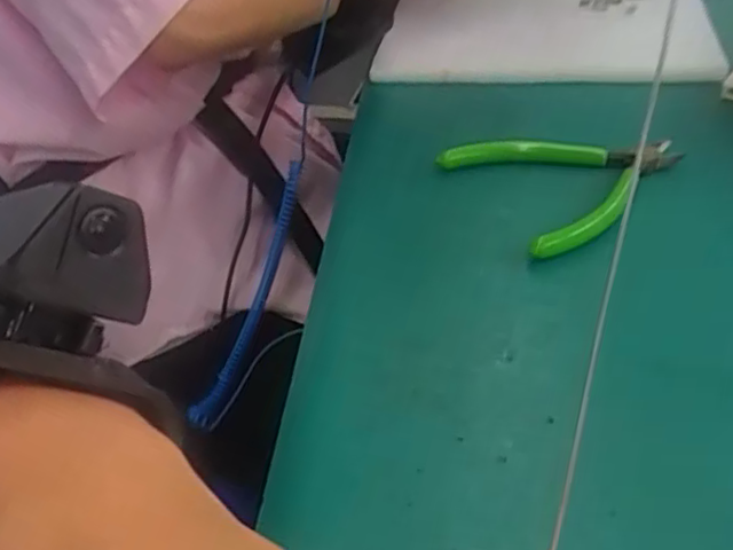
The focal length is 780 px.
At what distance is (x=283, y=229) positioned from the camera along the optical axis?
0.621m

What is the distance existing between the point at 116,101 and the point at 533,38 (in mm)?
272

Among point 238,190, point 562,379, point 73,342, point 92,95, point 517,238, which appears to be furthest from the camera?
point 238,190

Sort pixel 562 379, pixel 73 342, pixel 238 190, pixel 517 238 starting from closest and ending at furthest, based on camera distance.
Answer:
pixel 73 342
pixel 562 379
pixel 517 238
pixel 238 190

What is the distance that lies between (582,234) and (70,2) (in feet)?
0.990

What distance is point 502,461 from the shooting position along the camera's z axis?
0.256m

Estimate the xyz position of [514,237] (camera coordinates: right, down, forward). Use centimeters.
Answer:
(6.7, -1.7, 35.2)

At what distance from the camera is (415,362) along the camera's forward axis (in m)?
0.302

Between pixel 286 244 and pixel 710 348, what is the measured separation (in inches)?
15.47

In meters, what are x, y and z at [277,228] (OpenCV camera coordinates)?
(-0.070, -0.037, 0.618)

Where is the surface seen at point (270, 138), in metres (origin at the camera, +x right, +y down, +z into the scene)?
(-0.077, -0.110, 0.630)

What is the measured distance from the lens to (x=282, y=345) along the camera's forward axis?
56.6 centimetres

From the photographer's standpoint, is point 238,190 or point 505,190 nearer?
point 505,190

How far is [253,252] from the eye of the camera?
594 millimetres

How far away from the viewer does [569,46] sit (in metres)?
0.487

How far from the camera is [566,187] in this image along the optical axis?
39.0 centimetres

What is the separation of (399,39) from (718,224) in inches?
11.15

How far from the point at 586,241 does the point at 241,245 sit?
0.296 meters

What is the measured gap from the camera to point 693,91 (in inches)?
18.25

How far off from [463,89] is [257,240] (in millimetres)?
198

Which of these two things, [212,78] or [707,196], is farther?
[212,78]

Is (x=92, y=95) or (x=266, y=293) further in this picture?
(x=266, y=293)

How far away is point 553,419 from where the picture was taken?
26.5 centimetres
